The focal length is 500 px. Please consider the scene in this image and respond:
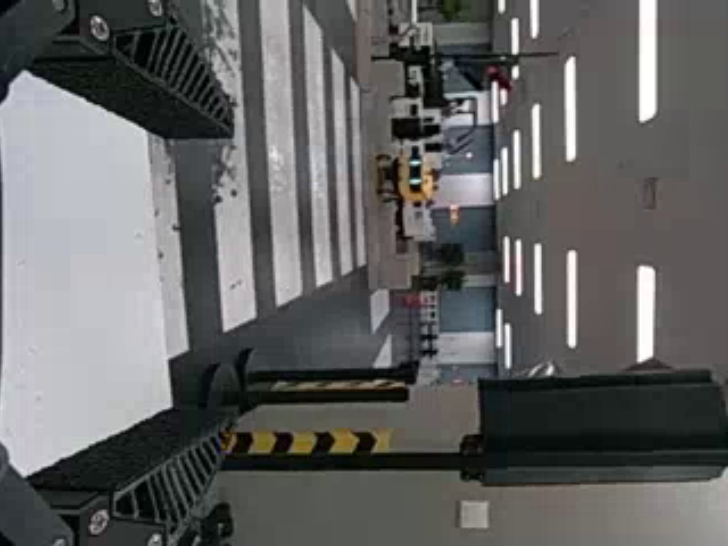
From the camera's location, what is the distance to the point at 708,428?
131.6 cm

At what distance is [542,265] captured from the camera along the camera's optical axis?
774.6cm

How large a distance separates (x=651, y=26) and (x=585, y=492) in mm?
3425

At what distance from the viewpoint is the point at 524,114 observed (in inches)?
343.47

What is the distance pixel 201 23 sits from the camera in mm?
2282

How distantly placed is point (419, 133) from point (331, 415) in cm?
726.9

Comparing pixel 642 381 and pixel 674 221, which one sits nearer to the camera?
pixel 642 381

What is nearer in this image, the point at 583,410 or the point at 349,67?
the point at 583,410

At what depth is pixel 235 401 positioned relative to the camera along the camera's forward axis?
2322 millimetres

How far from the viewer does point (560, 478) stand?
1417 mm

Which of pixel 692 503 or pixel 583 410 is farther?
pixel 692 503

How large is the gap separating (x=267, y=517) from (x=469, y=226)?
32.439 ft

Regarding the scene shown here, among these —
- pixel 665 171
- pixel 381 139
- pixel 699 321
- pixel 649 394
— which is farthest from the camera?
pixel 381 139

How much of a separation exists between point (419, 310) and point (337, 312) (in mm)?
7267

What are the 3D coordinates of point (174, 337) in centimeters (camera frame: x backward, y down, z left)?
(-203.0, 25.6, 74.0)

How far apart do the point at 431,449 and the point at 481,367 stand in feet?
32.373

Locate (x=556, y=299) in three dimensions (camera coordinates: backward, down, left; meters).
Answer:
(-6.878, 0.378, -2.776)

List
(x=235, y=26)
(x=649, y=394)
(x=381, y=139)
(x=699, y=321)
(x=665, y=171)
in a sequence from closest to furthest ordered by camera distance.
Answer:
(x=649, y=394) < (x=235, y=26) < (x=699, y=321) < (x=665, y=171) < (x=381, y=139)

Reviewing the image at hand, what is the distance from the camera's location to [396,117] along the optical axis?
8756 mm

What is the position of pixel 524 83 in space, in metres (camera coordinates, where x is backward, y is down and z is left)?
(-8.501, -3.385, -2.858)

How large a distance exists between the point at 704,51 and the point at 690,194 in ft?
2.890

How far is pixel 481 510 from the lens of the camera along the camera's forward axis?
6.971 feet

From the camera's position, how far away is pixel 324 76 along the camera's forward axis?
4.480 meters
